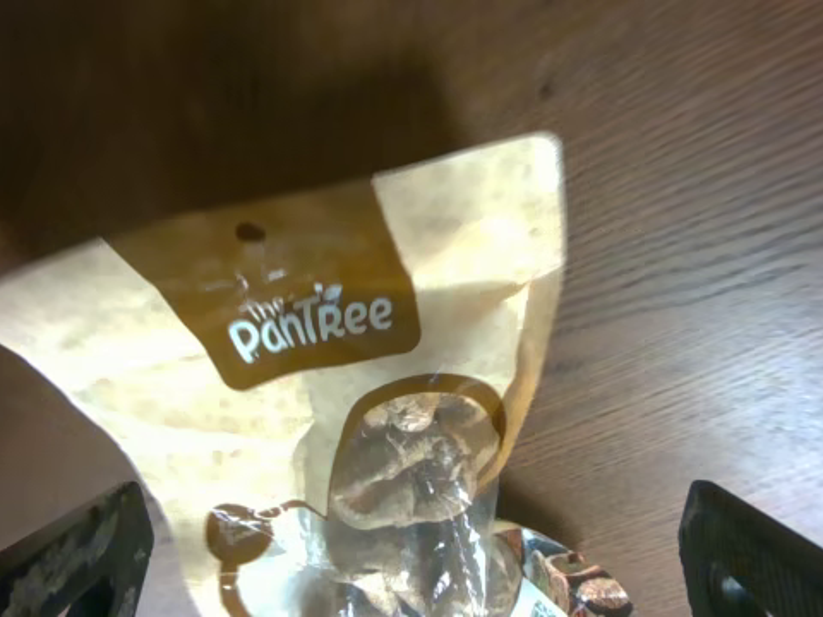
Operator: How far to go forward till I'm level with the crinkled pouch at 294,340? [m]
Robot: 0.079 m
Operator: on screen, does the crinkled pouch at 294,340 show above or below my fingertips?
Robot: above
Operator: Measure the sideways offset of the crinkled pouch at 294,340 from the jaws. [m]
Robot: left: 0.039 m
